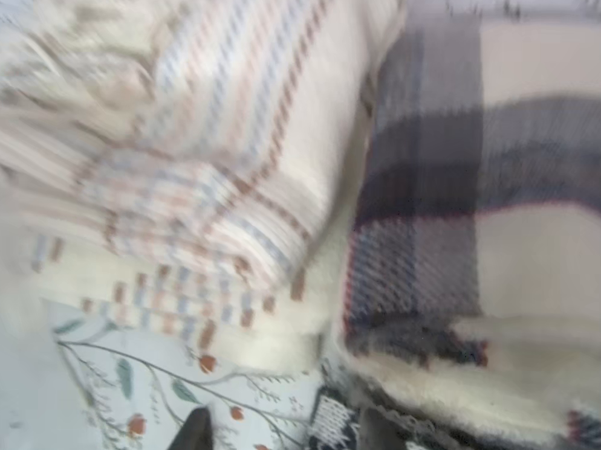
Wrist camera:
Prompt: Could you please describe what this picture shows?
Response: Folded striped and plaid fabrics lie on a white surface patterned with leafy branches, with dark gripper tips visible at the bottom edge.

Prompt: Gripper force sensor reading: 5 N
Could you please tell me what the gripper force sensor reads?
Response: The gripper force sensor reads 5 N.

Prompt: from the fingertips, is the grey plaid scarf at <589, 174> under 10 inches away
Response: yes

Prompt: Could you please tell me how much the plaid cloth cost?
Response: I can't tell from the photo.

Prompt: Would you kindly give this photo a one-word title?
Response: Fabrics

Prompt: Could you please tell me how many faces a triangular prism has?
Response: Five faces

